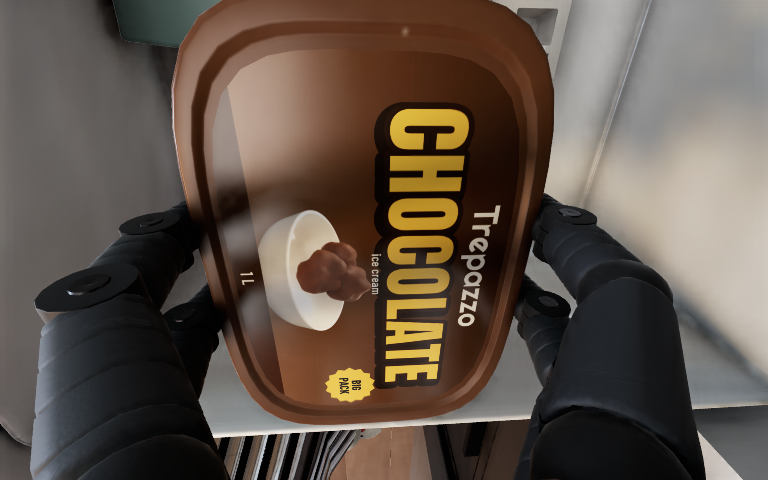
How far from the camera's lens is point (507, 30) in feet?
0.28

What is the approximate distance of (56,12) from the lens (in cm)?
21.4

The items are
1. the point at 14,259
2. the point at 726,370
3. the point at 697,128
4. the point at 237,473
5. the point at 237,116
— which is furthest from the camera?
the point at 237,473

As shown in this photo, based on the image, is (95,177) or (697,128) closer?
(95,177)

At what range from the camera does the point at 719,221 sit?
261 mm

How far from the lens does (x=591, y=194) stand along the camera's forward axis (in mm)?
407

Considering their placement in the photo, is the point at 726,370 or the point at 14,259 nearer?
the point at 14,259

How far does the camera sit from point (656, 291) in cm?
6.7

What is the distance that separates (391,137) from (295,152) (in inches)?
1.16

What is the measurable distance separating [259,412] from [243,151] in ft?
0.60

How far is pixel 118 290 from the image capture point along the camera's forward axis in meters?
0.07

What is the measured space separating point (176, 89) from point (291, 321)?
0.280 ft

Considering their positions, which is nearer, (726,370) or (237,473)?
(726,370)

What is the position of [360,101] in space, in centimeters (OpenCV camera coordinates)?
(-0.7, -4.0, 9.3)

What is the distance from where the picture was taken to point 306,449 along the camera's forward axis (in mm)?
616

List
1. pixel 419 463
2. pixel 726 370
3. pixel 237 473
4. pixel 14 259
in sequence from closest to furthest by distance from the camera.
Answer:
pixel 14 259, pixel 726 370, pixel 237 473, pixel 419 463

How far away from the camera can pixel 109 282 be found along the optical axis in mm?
69

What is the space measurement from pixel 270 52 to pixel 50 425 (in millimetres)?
88

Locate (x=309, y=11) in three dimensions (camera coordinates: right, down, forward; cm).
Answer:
(-1.9, -5.8, 8.1)

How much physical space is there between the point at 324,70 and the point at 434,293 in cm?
8.5

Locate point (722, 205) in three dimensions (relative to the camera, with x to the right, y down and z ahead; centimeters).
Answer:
(27.3, -2.8, 25.9)

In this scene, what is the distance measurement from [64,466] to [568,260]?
105 mm

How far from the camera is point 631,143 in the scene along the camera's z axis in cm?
34.5
